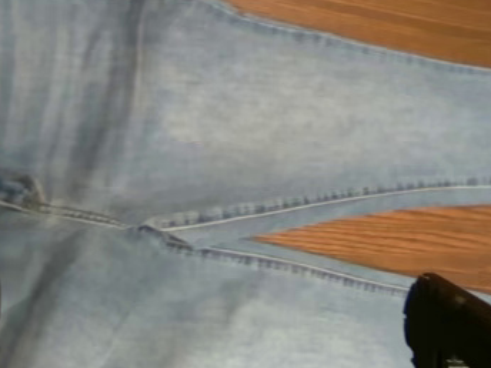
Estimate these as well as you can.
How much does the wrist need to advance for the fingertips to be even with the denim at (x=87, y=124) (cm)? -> about 30.7 cm
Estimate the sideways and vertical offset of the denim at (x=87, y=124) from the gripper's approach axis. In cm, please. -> left 10.6 cm and down 11.3 cm
